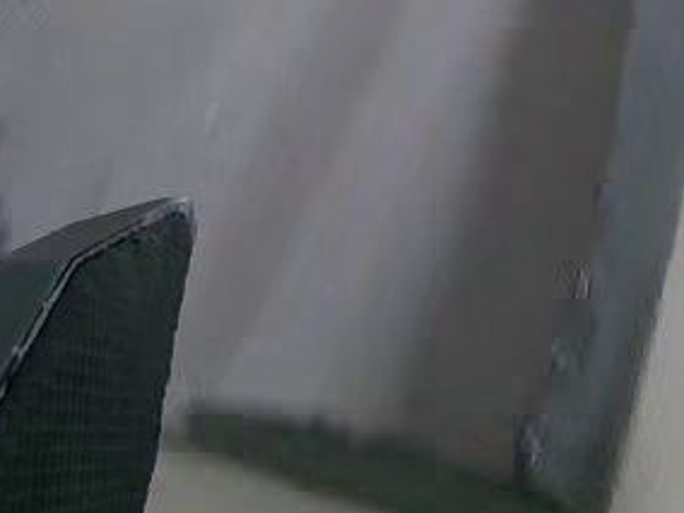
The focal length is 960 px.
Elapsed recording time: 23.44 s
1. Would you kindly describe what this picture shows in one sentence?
A dark, tapered gripper finger reaches in from the left in front of a large grey surface with soft light and dark bands, with a dark greenish strip along the bottom and a blue-grey strip on the right.
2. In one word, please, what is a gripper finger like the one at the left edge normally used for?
Gripping
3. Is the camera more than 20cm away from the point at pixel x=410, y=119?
no
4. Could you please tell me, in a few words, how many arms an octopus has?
Eight arms
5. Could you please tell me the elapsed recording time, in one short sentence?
The elapsed recording time is 23.44 s.
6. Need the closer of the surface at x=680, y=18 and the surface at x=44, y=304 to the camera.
the surface at x=44, y=304
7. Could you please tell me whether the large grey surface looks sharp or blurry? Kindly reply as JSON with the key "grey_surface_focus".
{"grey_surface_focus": "blurry"}
